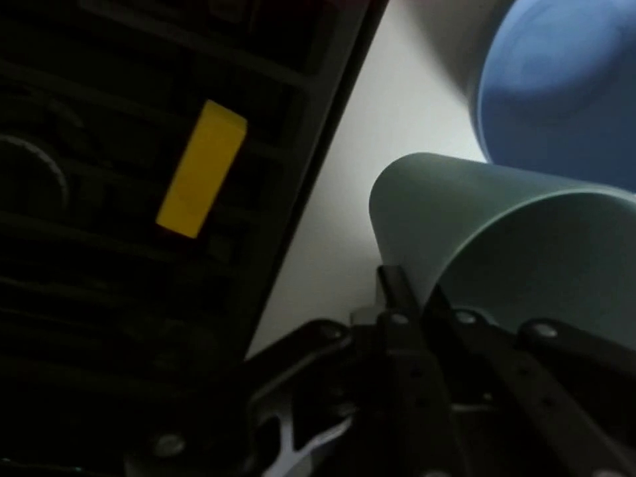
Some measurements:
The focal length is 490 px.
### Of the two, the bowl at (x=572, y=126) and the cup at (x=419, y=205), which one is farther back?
the bowl

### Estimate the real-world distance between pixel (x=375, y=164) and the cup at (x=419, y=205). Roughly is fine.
20 cm

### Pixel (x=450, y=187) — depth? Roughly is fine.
17 cm

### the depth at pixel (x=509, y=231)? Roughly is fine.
22 cm

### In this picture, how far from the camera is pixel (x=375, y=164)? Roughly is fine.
37 cm

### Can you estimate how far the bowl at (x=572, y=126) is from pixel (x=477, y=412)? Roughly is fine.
33 cm

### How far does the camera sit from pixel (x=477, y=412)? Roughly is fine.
10 cm

